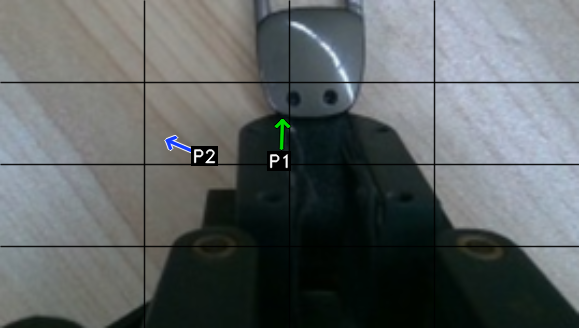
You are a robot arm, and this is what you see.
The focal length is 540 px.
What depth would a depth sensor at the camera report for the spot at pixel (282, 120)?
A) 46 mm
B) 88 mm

B

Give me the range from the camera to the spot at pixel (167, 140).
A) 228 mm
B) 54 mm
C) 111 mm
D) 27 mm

C

